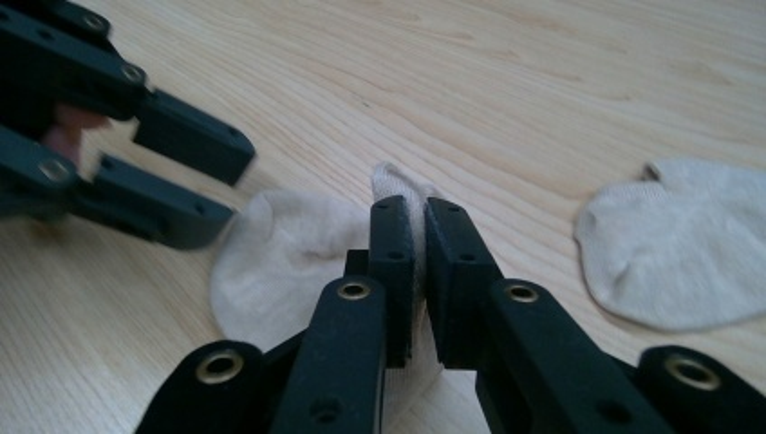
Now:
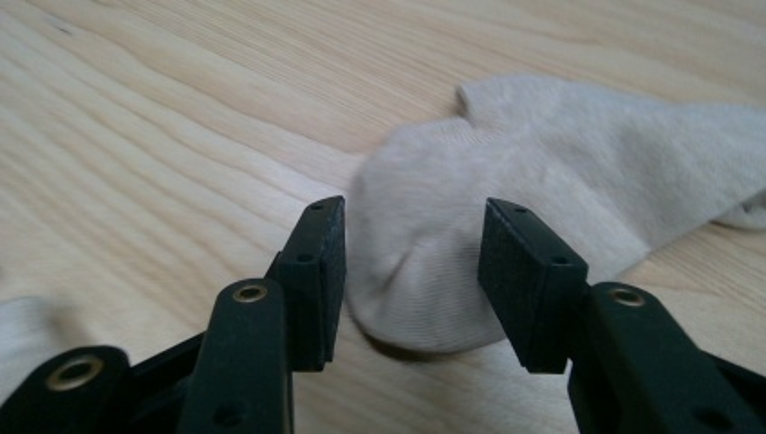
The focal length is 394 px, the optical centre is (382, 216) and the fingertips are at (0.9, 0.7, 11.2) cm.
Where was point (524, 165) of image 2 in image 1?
[710, 217]
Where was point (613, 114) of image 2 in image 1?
out of view
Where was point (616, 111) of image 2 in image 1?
out of view
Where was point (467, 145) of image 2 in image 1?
[663, 200]
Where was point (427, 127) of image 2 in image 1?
[633, 186]
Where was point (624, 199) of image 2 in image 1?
out of view
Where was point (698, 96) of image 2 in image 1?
out of view
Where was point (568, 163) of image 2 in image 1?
[741, 220]
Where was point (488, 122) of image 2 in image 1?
[676, 187]
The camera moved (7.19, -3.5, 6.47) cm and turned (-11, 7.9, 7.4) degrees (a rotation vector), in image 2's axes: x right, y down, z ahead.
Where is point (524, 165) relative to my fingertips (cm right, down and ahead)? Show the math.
In image 1: (710, 217)
Lens distortion: small
Corrected for the turn = (710, 217) rotated by (11, -7.9, -7.4) degrees = (627, 108)
Parallax in x = 627 - 524 = 103 px
Pixels from centre = 627 - 382 = 245 px
Depth = (focal length * move right - pixels from centre * move ahead) / parallax = (394 * 7.19 - 245 * 6.47) / 103 = (2832.86 - 1585.15) / 103 = 1247.71 / 103 = 12.1 cm
Right of the camera = (x - centre x) * depth / focal length = (524 - 382) * 12.1 / 394 = 4.4 cm
Down from the camera = (y - centre y) * depth / focal length = (165 - 216) * 12.1 / 394 = -1.6 cm
Offset = (right, down, depth) - fingertips = (4.4, -1.6, 12.1) - (0.9, 0.7, 11.2) = (3.5, -2.3, 0.9) cm
If I closed now, would that point be between the fingertips? no
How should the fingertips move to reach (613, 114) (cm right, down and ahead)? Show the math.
In image 1: out of view, so can't triangulate
Depth by eye: about 11.9 cm
Right of the camera = (x - centre x) * depth / focal length = (613 - 382) * 11.9 / 394 = 7.0 cm
Down from the camera = (y - centre y) * depth / focal length = (114 - 216) * 11.9 / 394 = -3.1 cm
Offset = (right, down, depth) - fingertips = (7.0, -3.1, 11.9) - (0.9, 0.7, 11.2) = (6.1, -3.8, 0.7) cm
If I closed now, would that point be between the fingertips? no
